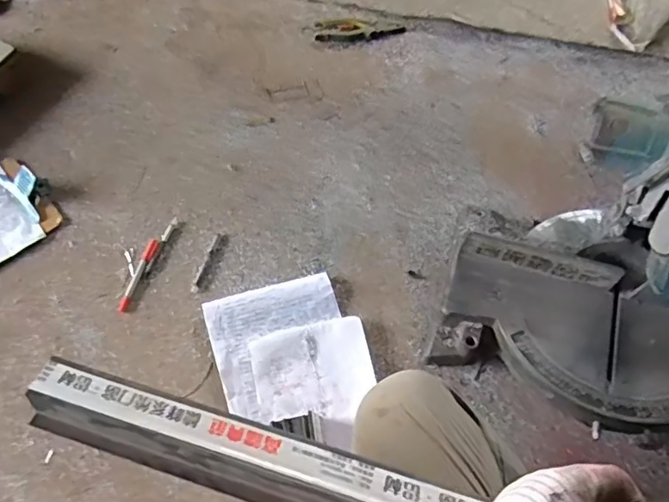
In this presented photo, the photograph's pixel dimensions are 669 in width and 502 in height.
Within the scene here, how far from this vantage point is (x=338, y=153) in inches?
41.69

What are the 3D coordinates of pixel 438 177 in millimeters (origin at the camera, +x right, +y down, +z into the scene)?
(190, -134, 1038)

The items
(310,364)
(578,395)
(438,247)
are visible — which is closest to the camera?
(578,395)

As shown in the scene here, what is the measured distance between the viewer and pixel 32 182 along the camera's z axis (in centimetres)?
98.7

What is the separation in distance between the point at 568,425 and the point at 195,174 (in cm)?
74.3

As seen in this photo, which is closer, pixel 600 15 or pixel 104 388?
pixel 104 388

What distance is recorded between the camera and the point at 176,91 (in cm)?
110.9

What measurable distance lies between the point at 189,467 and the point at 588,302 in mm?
624

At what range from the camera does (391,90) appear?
114.7 centimetres

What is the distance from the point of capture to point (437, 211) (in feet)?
3.286

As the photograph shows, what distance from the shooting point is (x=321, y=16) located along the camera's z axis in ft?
4.065

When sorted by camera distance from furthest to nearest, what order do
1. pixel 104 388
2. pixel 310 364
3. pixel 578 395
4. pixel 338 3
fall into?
pixel 338 3 > pixel 310 364 > pixel 578 395 > pixel 104 388

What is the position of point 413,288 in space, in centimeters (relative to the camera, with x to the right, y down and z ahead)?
(12.9, 6.3, 91.9)

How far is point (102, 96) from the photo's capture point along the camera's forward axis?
43.70 inches

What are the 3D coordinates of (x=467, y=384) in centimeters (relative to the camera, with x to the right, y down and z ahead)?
(19.9, 20.1, 84.5)

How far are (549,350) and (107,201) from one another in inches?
30.67

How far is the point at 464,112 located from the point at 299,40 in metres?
0.387

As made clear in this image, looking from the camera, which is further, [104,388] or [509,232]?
[509,232]

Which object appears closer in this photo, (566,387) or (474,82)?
(566,387)

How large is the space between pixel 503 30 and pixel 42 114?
3.208 feet

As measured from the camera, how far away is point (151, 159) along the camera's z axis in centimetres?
103.5

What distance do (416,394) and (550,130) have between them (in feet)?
2.310

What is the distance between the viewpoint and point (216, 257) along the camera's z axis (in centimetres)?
93.9
